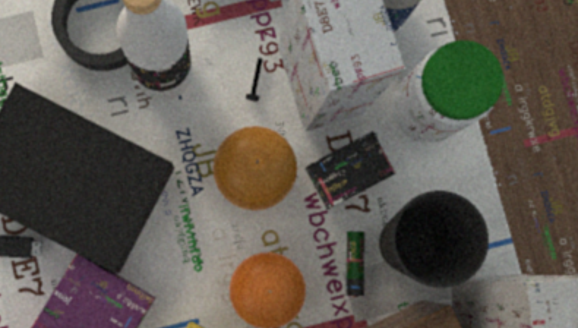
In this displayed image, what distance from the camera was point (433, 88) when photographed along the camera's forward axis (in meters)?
0.663

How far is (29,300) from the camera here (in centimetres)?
71.4

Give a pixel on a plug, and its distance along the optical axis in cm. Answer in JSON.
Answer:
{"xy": [16, 246], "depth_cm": 70.9}

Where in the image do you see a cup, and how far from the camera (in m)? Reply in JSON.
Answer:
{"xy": [436, 239], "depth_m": 0.754}

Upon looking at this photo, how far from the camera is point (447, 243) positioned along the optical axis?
731 millimetres

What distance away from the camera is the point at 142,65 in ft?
2.070

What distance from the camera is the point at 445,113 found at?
664 millimetres

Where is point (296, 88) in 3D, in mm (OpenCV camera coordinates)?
(7, -75, 741)

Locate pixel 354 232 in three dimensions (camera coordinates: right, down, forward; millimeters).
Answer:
(66, 69, 738)

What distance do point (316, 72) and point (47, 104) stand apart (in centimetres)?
27.1

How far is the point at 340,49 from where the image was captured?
59.9cm

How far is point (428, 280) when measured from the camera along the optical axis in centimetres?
67.1

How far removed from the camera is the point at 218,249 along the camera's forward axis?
74.0 cm
